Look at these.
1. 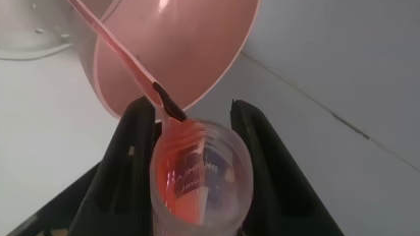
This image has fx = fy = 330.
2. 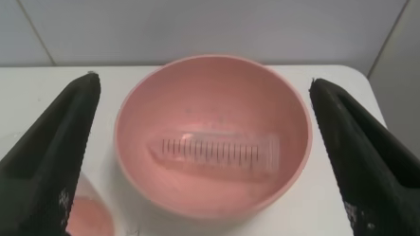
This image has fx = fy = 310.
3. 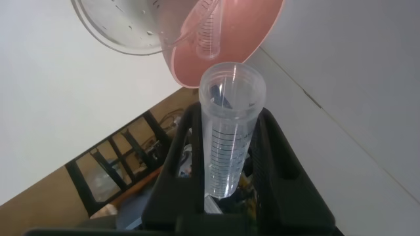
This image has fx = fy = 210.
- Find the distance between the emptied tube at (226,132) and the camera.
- around 0.110 meters
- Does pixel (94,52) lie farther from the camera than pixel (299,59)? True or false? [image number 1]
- false
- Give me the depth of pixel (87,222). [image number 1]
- around 0.071 meters
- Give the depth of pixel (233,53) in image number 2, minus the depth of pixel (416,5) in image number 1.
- 0.108 meters
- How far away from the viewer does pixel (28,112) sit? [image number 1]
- around 0.258 meters
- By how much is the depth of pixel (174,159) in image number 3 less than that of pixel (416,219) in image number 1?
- 0.312 meters
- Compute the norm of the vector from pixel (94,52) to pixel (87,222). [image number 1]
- around 0.128 meters
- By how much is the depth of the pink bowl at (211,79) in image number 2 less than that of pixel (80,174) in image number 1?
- 0.065 meters
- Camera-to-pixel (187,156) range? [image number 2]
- around 0.280 meters
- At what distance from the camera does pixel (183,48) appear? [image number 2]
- around 0.366 meters
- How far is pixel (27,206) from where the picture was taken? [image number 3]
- around 1.334 meters
